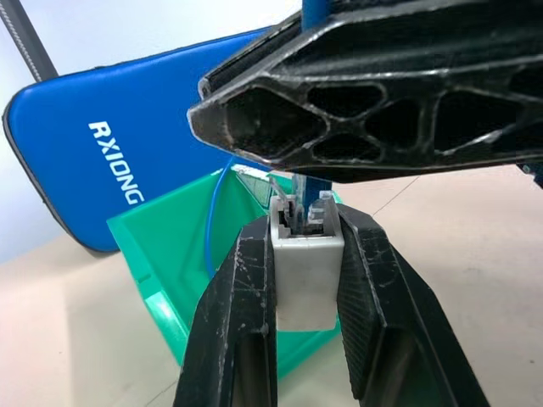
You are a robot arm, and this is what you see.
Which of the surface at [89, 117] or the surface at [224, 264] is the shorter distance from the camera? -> the surface at [224, 264]
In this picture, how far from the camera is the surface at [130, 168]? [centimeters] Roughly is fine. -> 36 centimeters
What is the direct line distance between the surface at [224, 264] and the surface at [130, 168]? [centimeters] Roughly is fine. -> 33 centimeters
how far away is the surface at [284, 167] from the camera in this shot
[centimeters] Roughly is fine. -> 6 centimeters
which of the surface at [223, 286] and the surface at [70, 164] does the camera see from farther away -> the surface at [70, 164]
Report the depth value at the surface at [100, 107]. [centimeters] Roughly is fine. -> 34 centimeters
